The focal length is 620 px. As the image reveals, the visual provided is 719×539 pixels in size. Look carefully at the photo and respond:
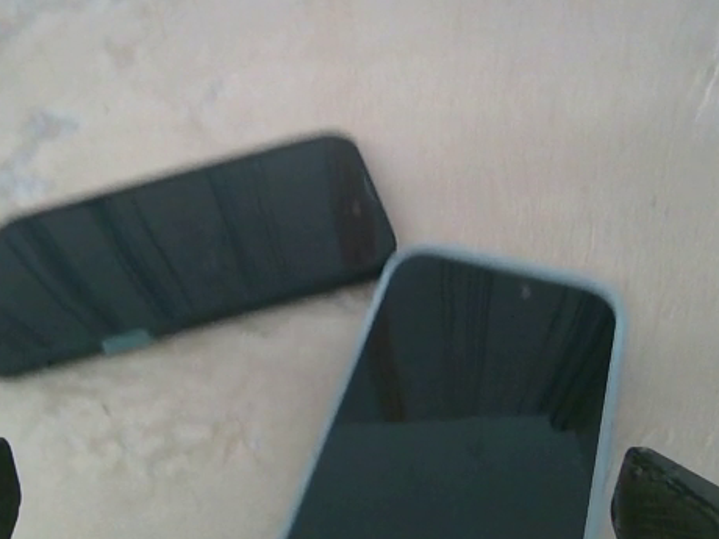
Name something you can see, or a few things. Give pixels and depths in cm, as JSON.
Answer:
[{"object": "pale-cased phone", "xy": [471, 444], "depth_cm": 17.0}, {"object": "black phone", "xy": [182, 249], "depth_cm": 22.0}]

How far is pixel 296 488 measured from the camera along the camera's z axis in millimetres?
175

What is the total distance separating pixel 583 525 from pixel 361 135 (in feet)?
0.560

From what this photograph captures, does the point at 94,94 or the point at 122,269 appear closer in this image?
the point at 122,269

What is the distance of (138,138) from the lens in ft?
0.896

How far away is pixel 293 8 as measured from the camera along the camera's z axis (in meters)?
0.329

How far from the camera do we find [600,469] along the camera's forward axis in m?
0.164

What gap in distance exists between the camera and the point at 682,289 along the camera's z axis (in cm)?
20.8

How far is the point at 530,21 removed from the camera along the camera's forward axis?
30.5 centimetres

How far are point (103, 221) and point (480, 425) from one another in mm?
158

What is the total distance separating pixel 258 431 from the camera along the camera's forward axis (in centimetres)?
18.6

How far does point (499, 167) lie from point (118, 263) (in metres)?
0.150

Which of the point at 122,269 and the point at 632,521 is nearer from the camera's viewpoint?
the point at 632,521

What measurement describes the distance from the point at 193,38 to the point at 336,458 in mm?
244

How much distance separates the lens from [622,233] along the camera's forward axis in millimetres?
223

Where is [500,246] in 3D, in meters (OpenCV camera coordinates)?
(0.050, -0.008, 0.223)

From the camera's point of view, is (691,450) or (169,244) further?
(169,244)

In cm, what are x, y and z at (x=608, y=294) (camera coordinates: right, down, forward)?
(7.6, 0.8, 19.5)
